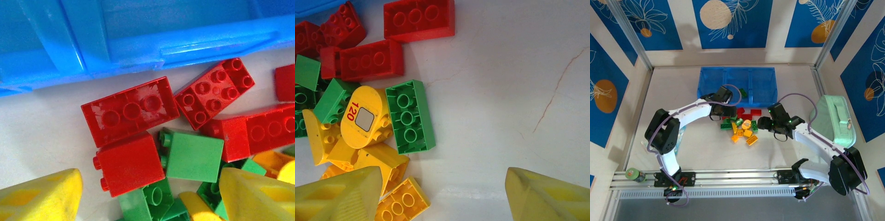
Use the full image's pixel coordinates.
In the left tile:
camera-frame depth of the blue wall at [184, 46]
around 99 millimetres

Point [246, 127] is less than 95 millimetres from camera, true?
no

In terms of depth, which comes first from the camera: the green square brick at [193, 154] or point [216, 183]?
the green square brick at [193, 154]

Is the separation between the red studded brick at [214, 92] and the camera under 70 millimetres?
no

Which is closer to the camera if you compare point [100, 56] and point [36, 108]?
point [100, 56]

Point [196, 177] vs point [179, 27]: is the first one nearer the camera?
yes

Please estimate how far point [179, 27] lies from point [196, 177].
around 120 millimetres

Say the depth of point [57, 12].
around 63 millimetres

